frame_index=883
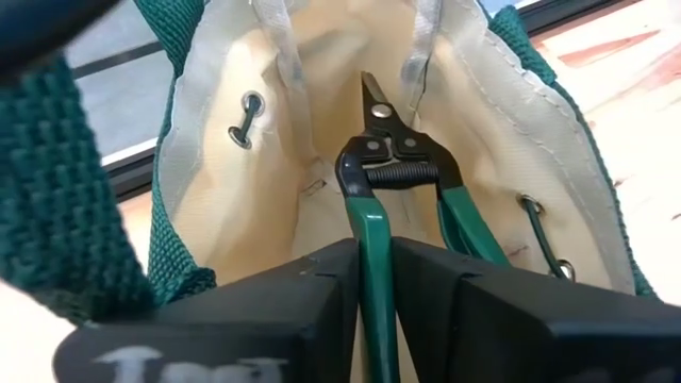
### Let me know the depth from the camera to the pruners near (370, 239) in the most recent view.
10.0 centimeters

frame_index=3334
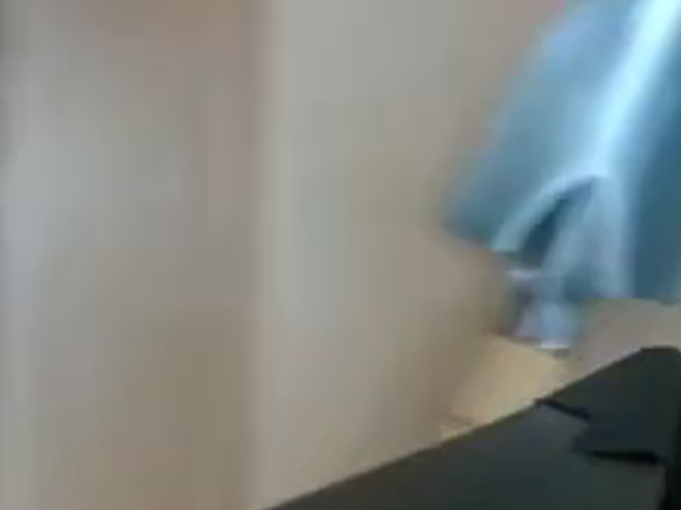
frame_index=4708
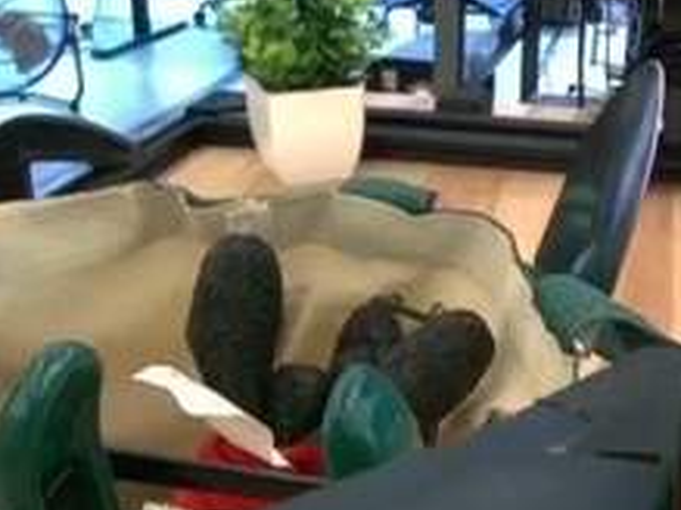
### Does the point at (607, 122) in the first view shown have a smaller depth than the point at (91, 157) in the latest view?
yes

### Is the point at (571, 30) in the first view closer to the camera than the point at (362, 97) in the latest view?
yes

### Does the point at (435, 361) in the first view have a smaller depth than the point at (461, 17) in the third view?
yes

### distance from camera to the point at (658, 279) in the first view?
21.1 centimeters

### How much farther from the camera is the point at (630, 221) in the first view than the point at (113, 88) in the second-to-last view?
3.5 centimeters

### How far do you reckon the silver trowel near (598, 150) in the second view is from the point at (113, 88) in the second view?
8.8 centimeters

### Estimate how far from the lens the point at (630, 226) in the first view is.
22.8 centimeters

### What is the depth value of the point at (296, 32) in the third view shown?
67.7 centimeters

